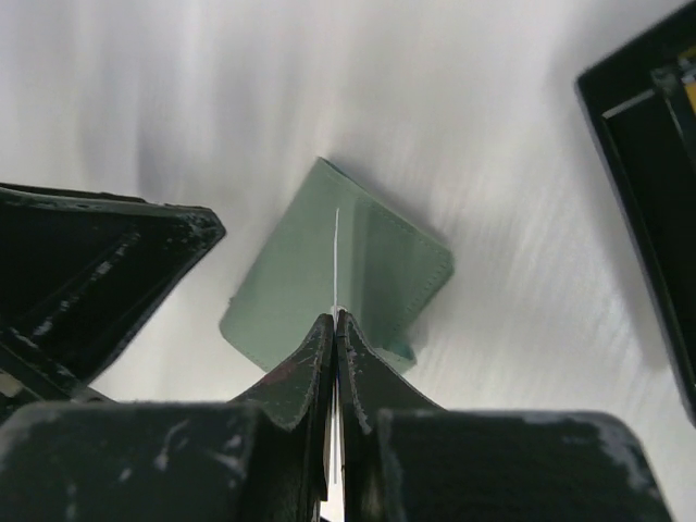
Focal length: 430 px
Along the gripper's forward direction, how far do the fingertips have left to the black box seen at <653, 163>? 2 centimetres
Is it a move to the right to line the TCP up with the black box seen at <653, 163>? yes
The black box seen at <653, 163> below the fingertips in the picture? no
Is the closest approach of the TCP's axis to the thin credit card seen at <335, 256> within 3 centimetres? yes
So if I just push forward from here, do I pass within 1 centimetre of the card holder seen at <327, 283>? no
